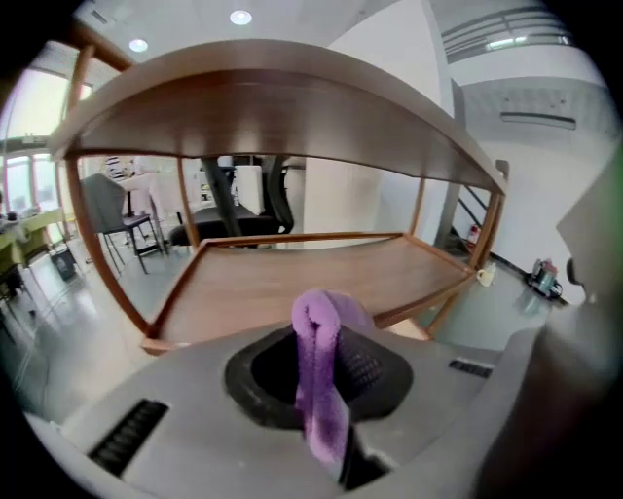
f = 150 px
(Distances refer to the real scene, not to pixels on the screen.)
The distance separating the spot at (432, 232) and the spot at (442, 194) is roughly 17 cm.
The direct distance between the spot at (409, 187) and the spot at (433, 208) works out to 14 cm.
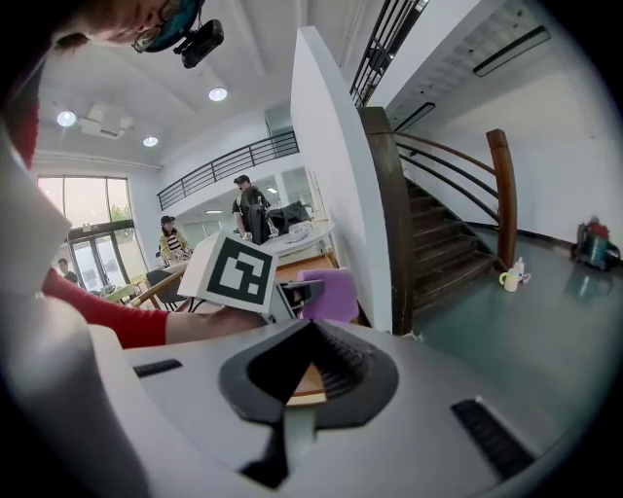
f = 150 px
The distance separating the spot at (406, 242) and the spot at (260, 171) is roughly 432 cm.
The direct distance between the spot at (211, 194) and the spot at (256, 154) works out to 184 cm.
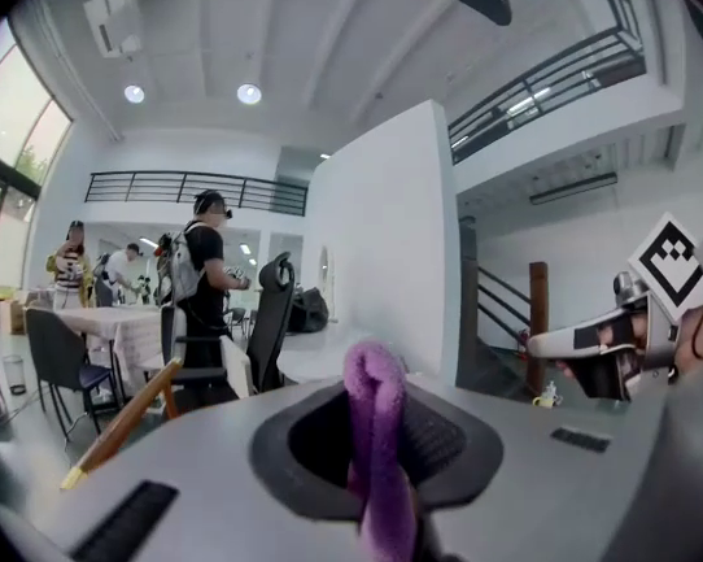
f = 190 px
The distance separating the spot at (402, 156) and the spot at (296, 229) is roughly 346 cm.
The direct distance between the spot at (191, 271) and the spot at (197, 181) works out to 386 cm.
